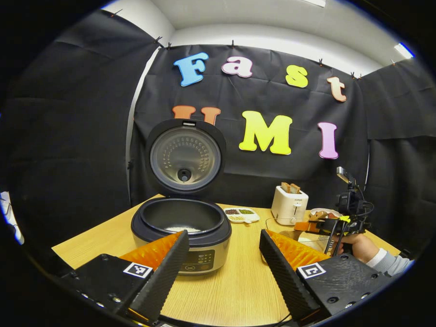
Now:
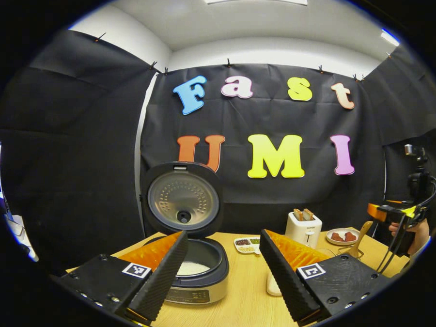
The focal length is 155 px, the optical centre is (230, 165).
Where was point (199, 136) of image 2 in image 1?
[195, 107]
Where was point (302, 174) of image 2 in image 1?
[288, 152]
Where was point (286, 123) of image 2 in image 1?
[279, 104]
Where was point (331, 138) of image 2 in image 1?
[318, 124]
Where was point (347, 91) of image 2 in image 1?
[342, 86]
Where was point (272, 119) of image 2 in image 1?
[267, 99]
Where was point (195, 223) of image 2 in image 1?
[195, 183]
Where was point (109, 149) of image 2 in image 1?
[104, 116]
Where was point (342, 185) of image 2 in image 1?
[325, 169]
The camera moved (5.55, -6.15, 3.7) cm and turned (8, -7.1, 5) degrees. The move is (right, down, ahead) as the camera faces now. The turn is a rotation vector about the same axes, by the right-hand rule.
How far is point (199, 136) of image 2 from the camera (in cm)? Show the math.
In image 1: (195, 107)
Lens distortion: too large to triangulate
Depth ~ 92.5 cm
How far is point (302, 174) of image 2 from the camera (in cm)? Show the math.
In image 1: (288, 152)
Lens distortion: too large to triangulate
Depth ~ 83.8 cm
